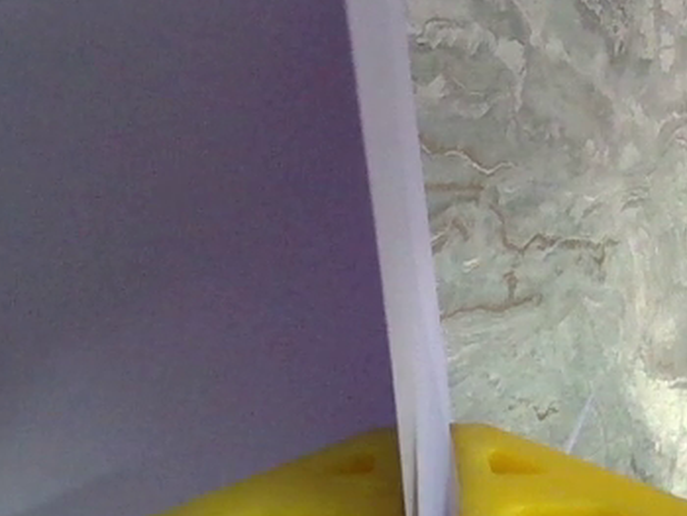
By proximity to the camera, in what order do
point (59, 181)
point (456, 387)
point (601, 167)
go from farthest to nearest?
point (601, 167) > point (456, 387) > point (59, 181)

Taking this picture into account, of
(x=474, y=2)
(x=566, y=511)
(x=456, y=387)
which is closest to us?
(x=566, y=511)

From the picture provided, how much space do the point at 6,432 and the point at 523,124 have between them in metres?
0.13

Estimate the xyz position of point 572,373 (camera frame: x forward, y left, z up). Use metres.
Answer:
(0.236, -0.070, -0.036)

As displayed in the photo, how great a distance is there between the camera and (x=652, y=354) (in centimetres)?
28.6

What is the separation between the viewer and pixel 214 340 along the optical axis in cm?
11.6

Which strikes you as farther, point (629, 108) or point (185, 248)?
point (629, 108)

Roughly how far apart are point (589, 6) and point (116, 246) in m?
0.14

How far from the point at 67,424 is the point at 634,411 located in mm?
231

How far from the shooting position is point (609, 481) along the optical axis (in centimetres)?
7.4

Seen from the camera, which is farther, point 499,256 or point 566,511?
point 499,256

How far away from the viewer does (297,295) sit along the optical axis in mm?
122

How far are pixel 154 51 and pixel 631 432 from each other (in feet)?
0.81

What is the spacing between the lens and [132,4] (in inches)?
3.74

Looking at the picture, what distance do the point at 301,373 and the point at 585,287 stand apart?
0.13m

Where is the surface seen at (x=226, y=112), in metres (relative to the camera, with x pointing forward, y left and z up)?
(0.106, 0.016, 0.020)

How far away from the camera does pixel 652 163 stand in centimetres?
24.4

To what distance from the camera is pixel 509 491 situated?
0.07 metres

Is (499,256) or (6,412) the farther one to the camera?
(499,256)

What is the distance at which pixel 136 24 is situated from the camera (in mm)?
96

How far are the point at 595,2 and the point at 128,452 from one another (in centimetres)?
15.6

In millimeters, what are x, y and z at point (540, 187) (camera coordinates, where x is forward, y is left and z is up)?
(195, -51, 18)

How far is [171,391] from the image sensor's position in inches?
4.51
